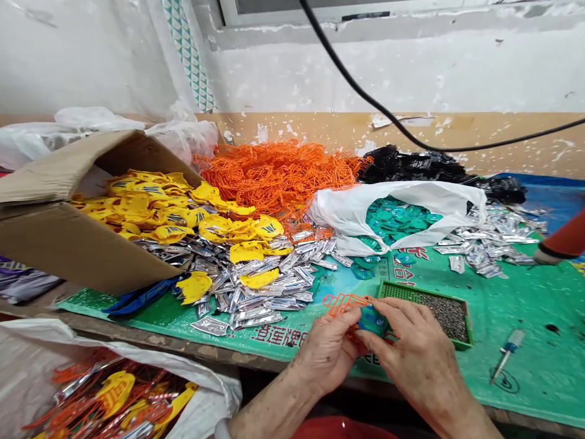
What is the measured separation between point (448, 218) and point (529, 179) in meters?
0.65

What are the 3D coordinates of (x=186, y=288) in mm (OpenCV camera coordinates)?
(-193, 170, 390)

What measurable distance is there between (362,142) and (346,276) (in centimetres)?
72.6

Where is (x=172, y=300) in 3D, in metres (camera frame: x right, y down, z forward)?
(-0.222, 0.203, 0.397)

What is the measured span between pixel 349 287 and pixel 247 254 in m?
0.23

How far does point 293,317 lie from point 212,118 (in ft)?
3.27

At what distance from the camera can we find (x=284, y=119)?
79.8 cm

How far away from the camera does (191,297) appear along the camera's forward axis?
1.211 feet

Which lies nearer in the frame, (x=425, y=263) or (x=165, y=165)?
(x=425, y=263)

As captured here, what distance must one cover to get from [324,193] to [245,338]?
1.508 ft

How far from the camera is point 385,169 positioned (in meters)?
0.69

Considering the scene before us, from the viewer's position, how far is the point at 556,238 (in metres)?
0.23

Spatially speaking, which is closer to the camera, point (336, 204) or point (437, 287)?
point (437, 287)

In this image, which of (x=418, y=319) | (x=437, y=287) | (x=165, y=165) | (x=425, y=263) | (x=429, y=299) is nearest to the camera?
(x=418, y=319)

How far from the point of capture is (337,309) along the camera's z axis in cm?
26.3

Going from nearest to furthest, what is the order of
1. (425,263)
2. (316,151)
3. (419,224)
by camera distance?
(425,263) → (419,224) → (316,151)

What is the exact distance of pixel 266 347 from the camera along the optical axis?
29.4 centimetres

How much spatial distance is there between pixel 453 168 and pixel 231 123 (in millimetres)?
914

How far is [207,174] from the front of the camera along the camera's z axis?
674mm

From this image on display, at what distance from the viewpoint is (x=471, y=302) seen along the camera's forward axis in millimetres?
305

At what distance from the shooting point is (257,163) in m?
0.71

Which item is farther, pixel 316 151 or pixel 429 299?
pixel 316 151

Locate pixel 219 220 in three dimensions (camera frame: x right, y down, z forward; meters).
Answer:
(-0.176, 0.005, 0.512)
